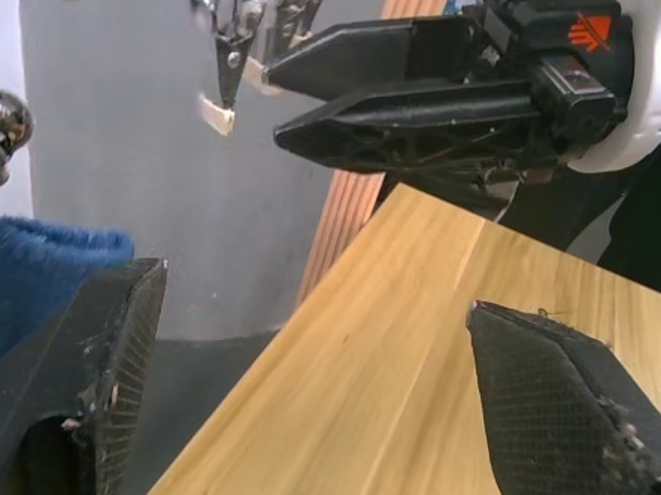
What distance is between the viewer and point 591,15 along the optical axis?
169mm

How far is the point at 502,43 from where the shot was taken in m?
0.176

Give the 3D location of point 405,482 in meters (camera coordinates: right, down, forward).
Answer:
(0.044, 0.143, 0.358)

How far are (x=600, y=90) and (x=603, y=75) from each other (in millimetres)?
18

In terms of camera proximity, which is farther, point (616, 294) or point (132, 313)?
point (616, 294)

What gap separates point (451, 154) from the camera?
16.5 cm

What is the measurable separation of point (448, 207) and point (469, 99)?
1.614 ft

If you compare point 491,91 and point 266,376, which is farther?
point 266,376

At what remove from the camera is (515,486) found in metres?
0.087

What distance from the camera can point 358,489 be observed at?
352mm

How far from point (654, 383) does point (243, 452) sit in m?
0.309

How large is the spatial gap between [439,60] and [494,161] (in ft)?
0.147

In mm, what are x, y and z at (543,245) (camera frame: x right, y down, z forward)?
(202, -2, 581)

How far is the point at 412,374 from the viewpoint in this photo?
1.417ft

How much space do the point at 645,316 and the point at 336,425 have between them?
1.014 feet

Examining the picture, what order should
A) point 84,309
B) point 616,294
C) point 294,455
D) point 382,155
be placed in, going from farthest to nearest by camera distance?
point 616,294, point 294,455, point 382,155, point 84,309

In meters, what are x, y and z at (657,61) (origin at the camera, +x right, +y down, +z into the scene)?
(0.090, -0.051, 0.172)

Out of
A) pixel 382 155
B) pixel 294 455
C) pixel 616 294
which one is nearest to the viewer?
pixel 382 155

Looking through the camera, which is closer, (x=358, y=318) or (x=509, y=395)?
(x=509, y=395)

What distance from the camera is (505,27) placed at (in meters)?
0.174

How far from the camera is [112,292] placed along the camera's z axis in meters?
0.077

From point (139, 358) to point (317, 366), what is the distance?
360mm

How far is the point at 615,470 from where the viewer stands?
6.7 centimetres
